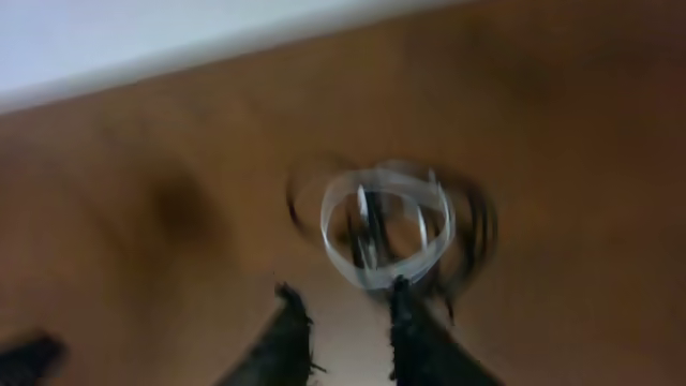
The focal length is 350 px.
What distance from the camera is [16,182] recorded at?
25.00 inches

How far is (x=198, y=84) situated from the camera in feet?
1.85

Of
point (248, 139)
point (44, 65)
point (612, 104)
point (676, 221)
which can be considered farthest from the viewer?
point (44, 65)

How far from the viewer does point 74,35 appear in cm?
55.3

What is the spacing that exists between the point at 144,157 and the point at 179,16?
0.23 m

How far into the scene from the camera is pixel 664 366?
1.147ft

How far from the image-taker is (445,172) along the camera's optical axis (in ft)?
1.44

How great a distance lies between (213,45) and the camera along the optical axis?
0.57 metres

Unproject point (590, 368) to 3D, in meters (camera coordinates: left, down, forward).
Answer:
(-0.265, 0.187, 0.365)

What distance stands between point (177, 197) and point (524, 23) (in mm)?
548

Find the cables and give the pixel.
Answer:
[386, 232]

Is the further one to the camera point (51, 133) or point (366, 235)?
point (51, 133)

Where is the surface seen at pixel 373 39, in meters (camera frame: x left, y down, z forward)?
(-0.048, -0.219, 0.498)

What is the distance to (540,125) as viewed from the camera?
1.376ft

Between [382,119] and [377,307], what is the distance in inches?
9.66

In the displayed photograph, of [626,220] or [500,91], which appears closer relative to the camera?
[626,220]

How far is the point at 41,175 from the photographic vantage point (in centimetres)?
62.2

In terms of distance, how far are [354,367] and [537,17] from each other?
1.641ft
